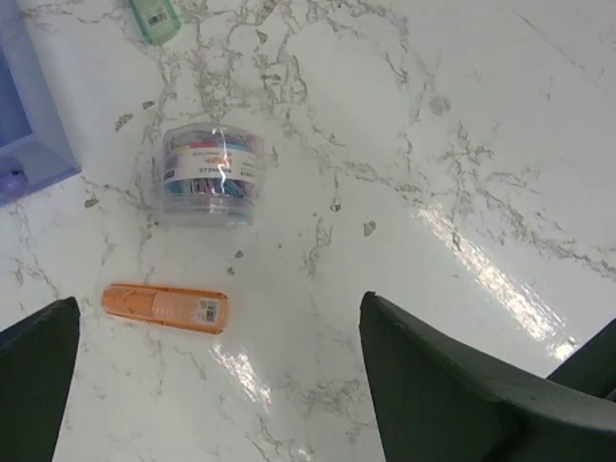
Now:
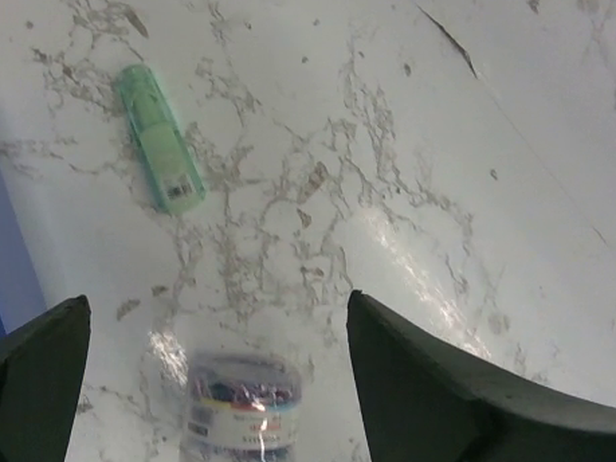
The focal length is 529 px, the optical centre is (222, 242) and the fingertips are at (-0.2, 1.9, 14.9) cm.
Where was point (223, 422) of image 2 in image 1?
[185, 160]
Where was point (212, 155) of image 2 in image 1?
out of view
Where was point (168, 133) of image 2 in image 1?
out of view
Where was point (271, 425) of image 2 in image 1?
[223, 159]
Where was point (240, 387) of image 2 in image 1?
[198, 134]
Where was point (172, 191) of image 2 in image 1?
[151, 19]
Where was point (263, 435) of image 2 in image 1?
[217, 167]
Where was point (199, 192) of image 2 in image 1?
[173, 20]
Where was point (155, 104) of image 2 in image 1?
out of view
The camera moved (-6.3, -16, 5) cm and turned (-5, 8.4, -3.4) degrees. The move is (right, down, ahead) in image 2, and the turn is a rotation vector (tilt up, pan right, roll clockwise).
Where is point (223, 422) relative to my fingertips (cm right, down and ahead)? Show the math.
Same point in image 1: (185, 160)
Lens distortion: small
Corrected for the turn = (185, 160) rotated by (5, -8.4, 3.4) degrees = (111, 105)
Parallax in y = 105 - 422 = -317 px
Pixels from centre = 105 - 242 = -137 px
Depth = (focal length * move down - pixels from centre * move ahead) / parallax = (529 * (-16) - (-137) * 5) / (-317) = (-8464 - (-685)) / (-317) = -7779 / (-317) = 24.5 cm
Right of the camera = (x - centre x) * depth / focal length = (223 - 222) * 24.5 / 529 = 0.0 cm
Down from the camera = (y - centre y) * depth / focal length = (422 - 242) * 24.5 / 529 = 8.3 cm
From the fingertips = (right, down, depth) - fingertips = (0.0, 8.3, 24.5) - (-0.2, 1.9, 14.9) = (0.2, 6.4, 9.6) cm
Is that point where the fingertips would close? no
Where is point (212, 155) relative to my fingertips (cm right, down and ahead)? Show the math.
Same point in image 1: out of view, so can't triangulate
Depth by eye ≈ 30.0 cm
Right of the camera = (x - centre x) * depth / focal length = (212 - 222) * 30.0 / 529 = -0.6 cm
Down from the camera = (y - centre y) * depth / focal length = (155 - 242) * 30.0 / 529 = -4.9 cm
From the fingertips = (right, down, depth) - fingertips = (-0.6, -4.9, 30.0) - (-0.2, 1.9, 14.9) = (-0.4, -6.8, 15.1) cm
Is that point where the fingertips would close? no
